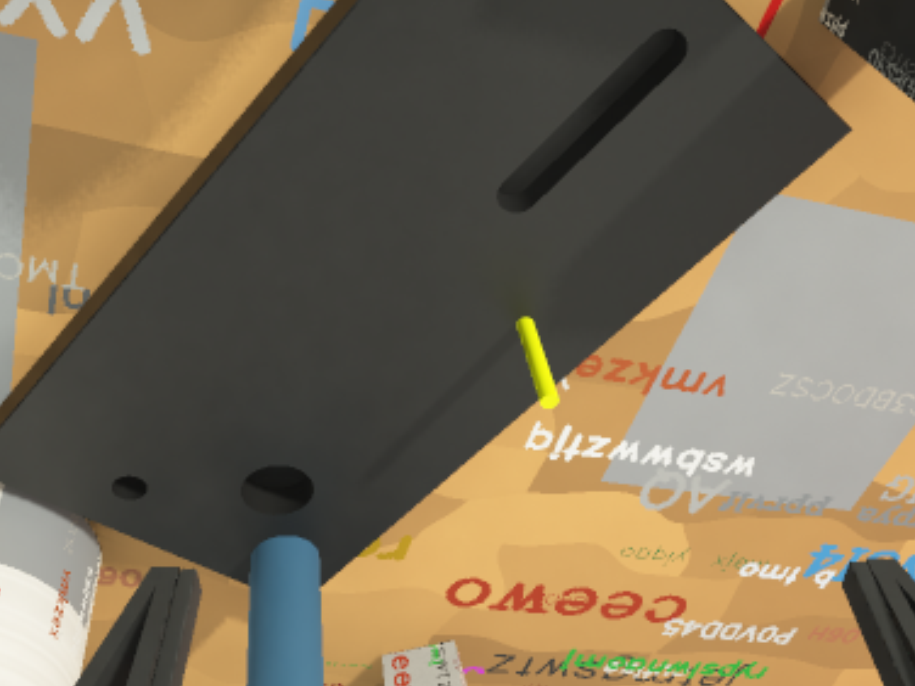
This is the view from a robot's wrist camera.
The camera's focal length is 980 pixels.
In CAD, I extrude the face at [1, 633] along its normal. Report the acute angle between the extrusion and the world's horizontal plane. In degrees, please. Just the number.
0
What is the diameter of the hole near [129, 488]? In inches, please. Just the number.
0.4
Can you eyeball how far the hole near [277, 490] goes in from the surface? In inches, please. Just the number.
0.4
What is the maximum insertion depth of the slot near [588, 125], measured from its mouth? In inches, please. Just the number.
0.3
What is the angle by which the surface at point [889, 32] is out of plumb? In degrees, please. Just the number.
0
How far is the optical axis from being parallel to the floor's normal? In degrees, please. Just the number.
41
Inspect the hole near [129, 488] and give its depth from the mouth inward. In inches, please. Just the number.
0.3
